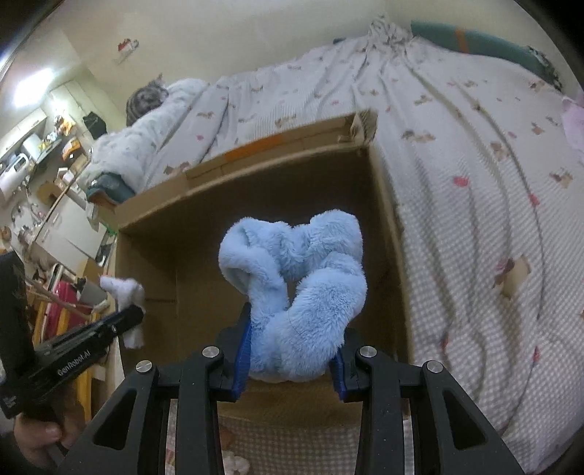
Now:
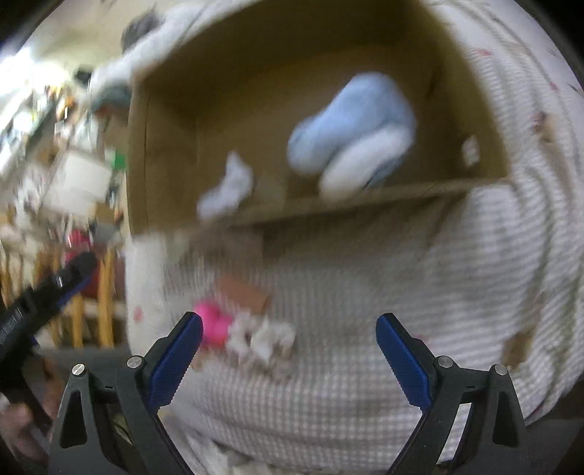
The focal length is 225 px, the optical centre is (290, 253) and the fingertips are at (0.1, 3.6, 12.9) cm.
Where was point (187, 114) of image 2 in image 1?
[167, 259]
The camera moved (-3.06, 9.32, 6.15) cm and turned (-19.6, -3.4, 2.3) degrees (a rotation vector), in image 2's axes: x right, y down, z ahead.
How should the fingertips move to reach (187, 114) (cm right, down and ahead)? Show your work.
Match in image 1: (167, 259)
Lens distortion: too large to triangulate
Estimated depth ≈ 22.1 cm
Right of the camera ≈ -12.9 cm
Down from the camera ≈ -17.4 cm
From the fingertips = (right, down, depth) - fingertips = (-12.9, -17.4, 22.1) - (0.1, 3.6, 12.9) = (-13.0, -21.0, 9.2) cm
If I closed now, would that point be between the fingertips? no
